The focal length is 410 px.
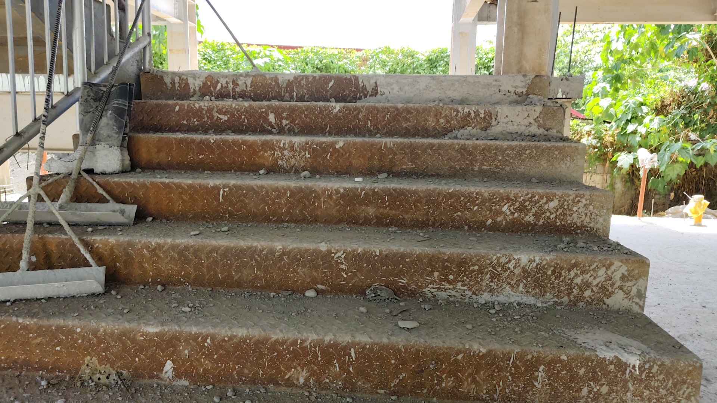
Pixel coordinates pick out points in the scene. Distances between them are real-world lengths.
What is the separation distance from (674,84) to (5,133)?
919 cm

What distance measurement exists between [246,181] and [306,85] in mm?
813

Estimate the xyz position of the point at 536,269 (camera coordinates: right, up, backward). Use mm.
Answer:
(595, -228, -1370)

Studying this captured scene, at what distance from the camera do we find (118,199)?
5.55ft

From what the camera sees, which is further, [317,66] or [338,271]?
[317,66]

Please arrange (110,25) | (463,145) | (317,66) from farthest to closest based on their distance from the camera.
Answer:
(317,66)
(110,25)
(463,145)

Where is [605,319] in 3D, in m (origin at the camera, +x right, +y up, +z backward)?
(0.79, -0.38, -1.30)

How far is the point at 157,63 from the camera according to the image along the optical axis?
687cm

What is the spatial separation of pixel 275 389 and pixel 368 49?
8767mm

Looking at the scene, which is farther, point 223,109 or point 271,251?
point 223,109

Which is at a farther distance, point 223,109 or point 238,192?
point 223,109

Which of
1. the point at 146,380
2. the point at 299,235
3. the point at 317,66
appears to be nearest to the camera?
the point at 146,380

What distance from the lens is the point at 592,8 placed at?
17.4ft

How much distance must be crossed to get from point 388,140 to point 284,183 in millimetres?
510

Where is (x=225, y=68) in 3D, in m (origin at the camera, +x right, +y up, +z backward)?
(-2.71, 2.71, -8.34)

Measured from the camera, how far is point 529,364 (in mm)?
1128

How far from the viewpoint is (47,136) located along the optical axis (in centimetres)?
274

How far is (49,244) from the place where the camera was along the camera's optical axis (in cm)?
146

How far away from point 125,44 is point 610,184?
26.9ft

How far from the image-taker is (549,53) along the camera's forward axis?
228 centimetres

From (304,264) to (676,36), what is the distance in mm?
7056

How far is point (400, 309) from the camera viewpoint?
1.34m

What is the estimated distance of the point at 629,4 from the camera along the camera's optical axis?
17.3ft
